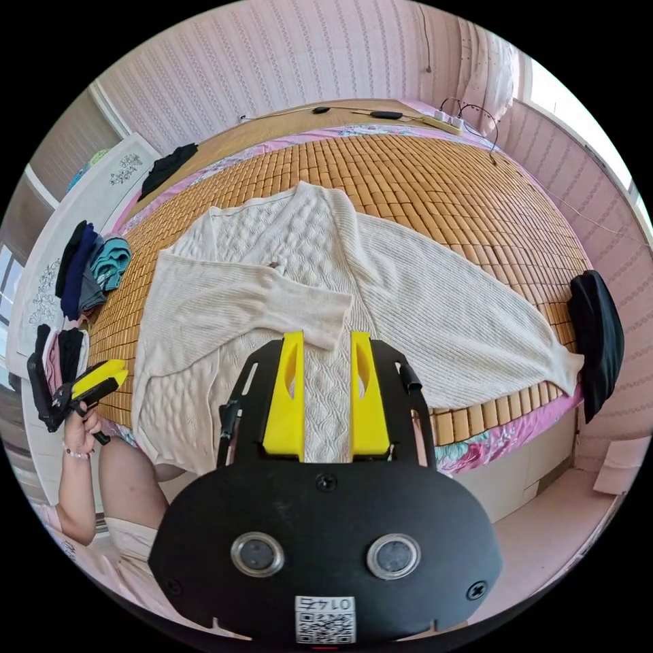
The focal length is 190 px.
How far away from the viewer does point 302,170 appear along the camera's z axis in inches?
16.67

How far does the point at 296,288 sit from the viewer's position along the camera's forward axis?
29.1cm

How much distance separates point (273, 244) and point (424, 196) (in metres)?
0.35

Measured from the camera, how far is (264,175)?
17.64 inches

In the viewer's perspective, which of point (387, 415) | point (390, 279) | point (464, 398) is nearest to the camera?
point (387, 415)

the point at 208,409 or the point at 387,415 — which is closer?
the point at 387,415

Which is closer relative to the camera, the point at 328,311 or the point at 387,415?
the point at 387,415

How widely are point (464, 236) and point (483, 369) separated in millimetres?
256

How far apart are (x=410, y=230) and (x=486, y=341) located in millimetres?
232

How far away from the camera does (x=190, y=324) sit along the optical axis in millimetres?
307

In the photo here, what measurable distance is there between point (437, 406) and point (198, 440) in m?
0.37

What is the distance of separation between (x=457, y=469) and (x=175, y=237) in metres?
0.88

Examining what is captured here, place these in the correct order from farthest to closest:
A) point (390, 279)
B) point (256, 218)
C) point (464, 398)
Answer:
point (256, 218) > point (390, 279) > point (464, 398)

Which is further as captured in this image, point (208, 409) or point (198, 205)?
point (198, 205)

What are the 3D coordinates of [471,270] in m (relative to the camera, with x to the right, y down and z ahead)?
(0.247, -0.110, 0.264)

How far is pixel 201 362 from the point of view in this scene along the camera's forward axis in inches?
11.00

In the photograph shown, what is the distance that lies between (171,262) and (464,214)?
72.8 cm

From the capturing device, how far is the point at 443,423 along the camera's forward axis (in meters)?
0.22

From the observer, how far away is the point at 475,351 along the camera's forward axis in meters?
0.23

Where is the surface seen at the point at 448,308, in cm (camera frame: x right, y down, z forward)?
(18.3, -3.9, 25.6)

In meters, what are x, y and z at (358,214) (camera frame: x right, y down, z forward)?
(0.058, -0.236, 0.333)

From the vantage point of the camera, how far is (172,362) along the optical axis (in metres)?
0.29

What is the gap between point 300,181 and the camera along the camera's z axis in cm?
37.5
